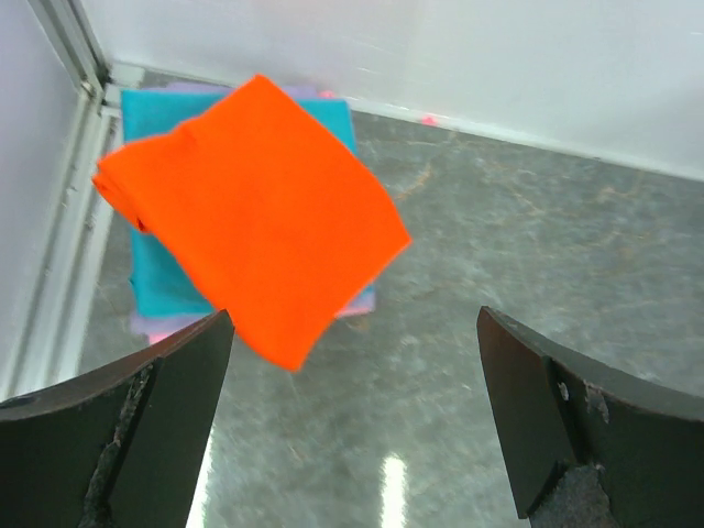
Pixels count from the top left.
Query: hmm, the orange cloth at (277, 222)... left of my hand or right?
Result: Left
Query: Distance the end effector must still advance to draw even with the orange cloth at (277, 222)?
Result: Around 187 millimeters
